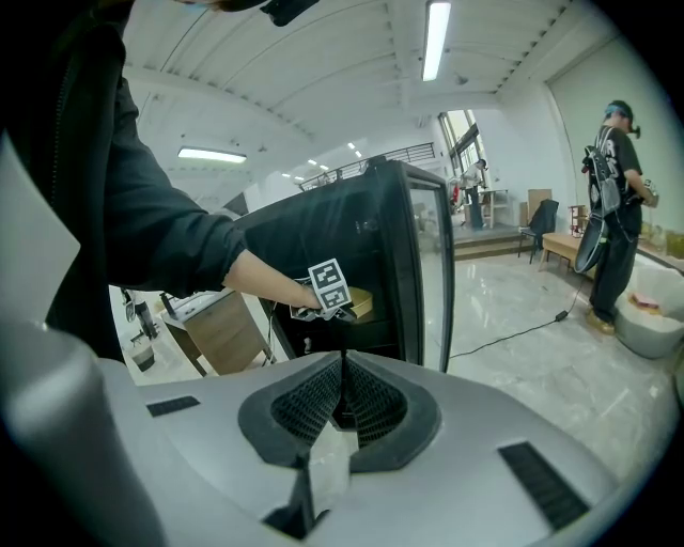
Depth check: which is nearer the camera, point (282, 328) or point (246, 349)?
point (282, 328)
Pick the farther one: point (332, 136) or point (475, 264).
point (332, 136)
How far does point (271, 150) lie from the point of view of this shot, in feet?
9.0 ft
